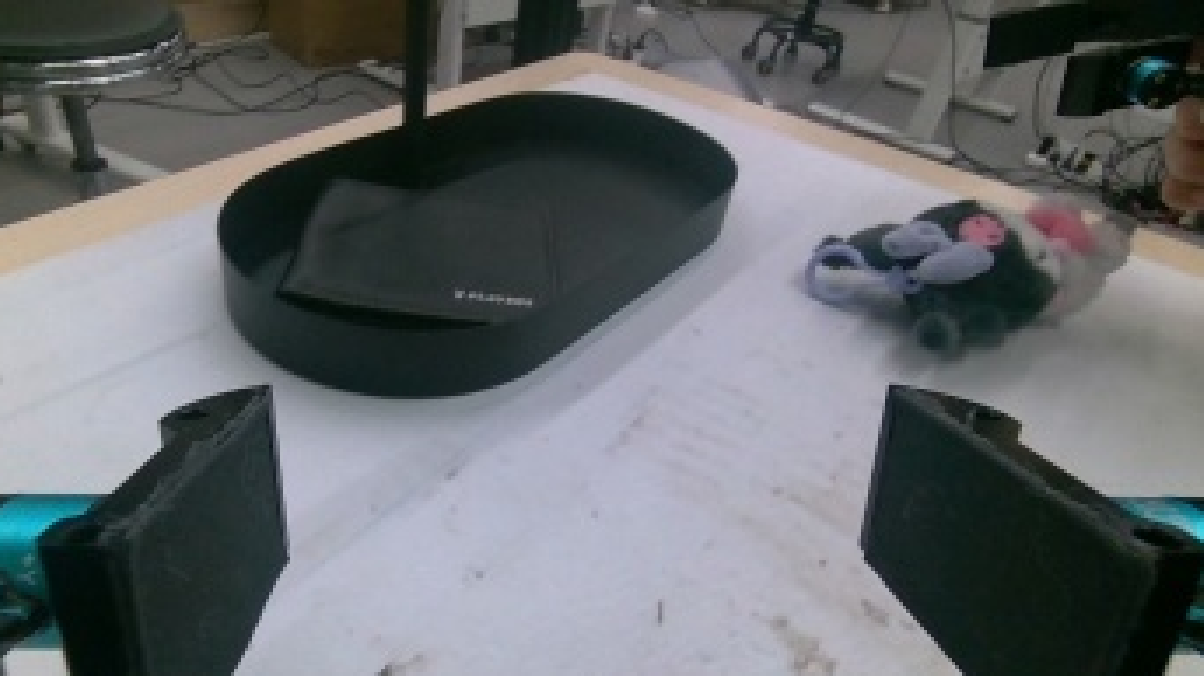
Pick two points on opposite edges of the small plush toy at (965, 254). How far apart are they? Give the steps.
True size: about 6.5 cm
Edge pixels: (951, 203), (991, 341)
Size in the image = sqrt((991 - 951)^2 + (341 - 203)^2) = 144 px
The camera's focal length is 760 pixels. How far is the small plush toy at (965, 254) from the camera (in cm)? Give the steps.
Distance = focal length * true size / size in the image = 760 * 6.5 / 144 = 34.3 cm
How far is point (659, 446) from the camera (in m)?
0.28
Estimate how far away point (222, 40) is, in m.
2.51
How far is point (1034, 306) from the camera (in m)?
0.33
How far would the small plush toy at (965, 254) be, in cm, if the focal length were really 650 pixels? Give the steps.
Distance = focal length * true size / size in the image = 650 * 6.5 / 144 = 29.3 cm
